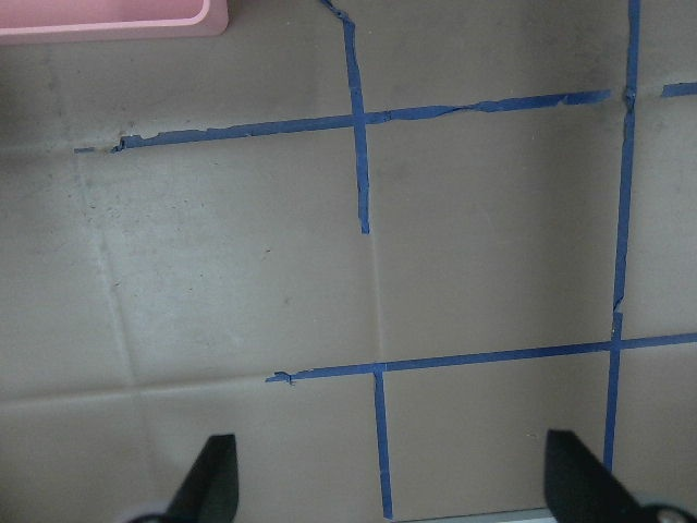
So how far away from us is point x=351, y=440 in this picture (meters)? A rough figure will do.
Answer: ~0.53 metres.
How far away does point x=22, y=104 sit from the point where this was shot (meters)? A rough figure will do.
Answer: ~0.43 metres.
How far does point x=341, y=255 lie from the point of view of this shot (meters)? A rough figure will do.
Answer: ~0.48 metres.
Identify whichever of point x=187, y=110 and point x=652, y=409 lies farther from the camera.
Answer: Point x=652, y=409.
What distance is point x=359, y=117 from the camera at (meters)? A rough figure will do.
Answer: ~0.44 metres.
